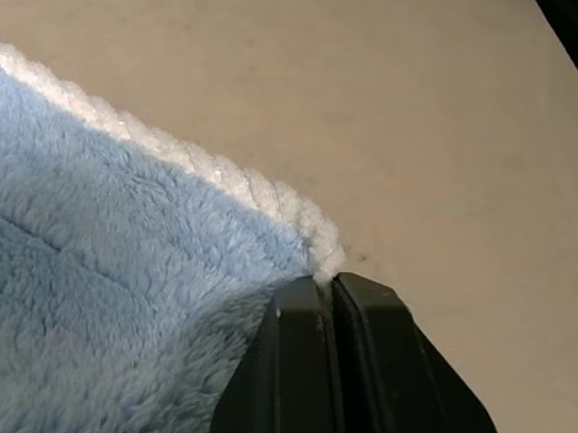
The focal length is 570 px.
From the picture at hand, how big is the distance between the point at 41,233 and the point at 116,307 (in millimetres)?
19

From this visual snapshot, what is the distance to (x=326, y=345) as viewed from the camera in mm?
72

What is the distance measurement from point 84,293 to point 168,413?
25mm

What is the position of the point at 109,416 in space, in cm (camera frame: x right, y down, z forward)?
(-2.7, 3.0, 8.2)

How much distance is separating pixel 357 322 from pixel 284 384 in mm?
16

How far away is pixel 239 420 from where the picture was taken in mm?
64

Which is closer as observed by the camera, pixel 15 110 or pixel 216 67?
pixel 15 110

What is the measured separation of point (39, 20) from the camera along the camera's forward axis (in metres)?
0.138

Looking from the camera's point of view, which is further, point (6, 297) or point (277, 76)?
point (277, 76)

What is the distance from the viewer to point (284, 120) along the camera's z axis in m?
0.146

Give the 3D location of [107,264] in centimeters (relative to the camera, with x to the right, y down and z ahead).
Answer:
(-3.1, 0.8, 9.7)

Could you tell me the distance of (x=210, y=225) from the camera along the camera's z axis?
0.324 feet

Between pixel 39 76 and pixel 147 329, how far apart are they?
0.055 m

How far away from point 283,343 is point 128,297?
0.036m

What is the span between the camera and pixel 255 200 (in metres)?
0.099

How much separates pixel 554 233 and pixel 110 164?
0.114m

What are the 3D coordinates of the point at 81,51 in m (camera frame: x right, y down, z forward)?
(-0.049, -0.039, 0.135)

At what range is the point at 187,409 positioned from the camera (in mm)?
84

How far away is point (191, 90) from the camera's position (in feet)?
0.459

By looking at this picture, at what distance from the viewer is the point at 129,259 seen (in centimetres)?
9.8
